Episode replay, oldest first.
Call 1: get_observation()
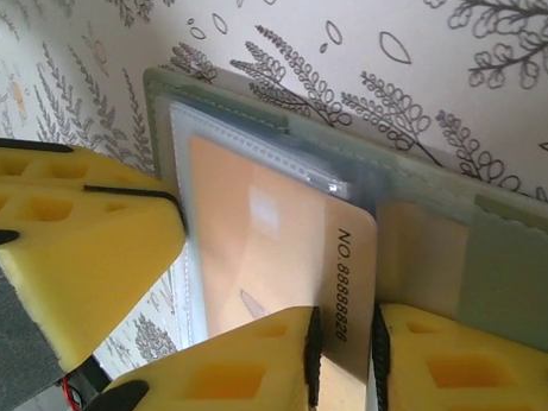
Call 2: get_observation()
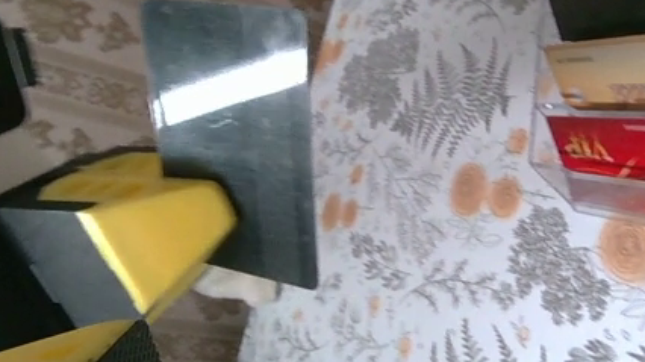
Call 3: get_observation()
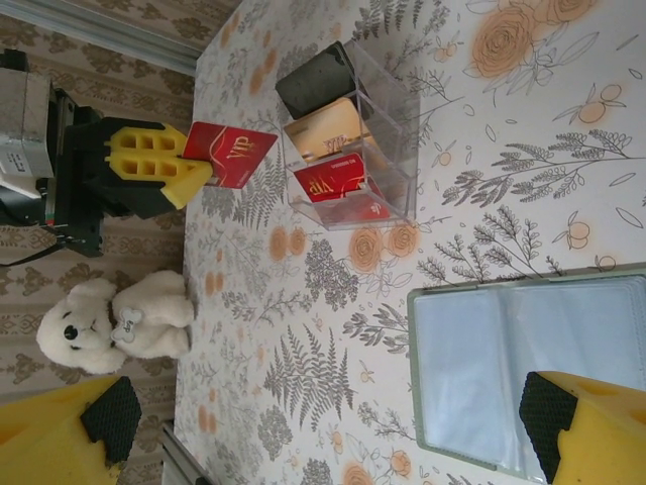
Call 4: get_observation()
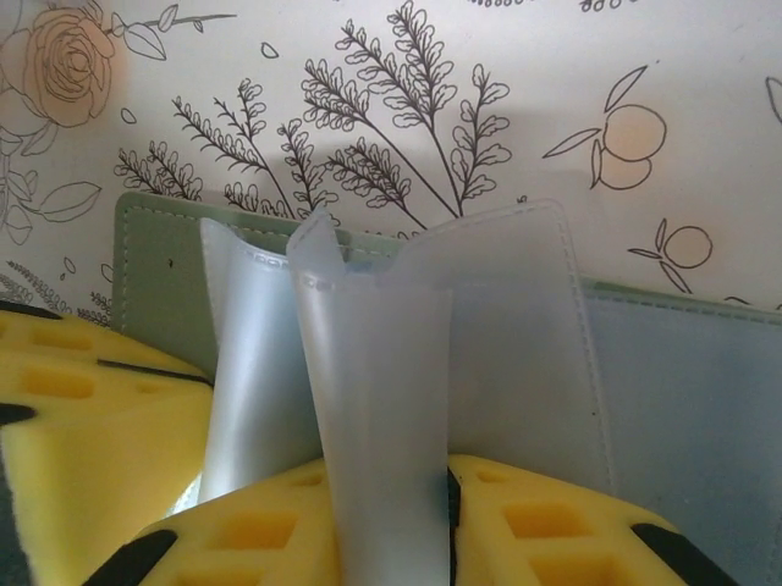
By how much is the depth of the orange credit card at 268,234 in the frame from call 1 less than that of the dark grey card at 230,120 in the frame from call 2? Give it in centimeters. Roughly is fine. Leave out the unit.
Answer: 6
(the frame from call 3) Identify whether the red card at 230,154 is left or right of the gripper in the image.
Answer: left
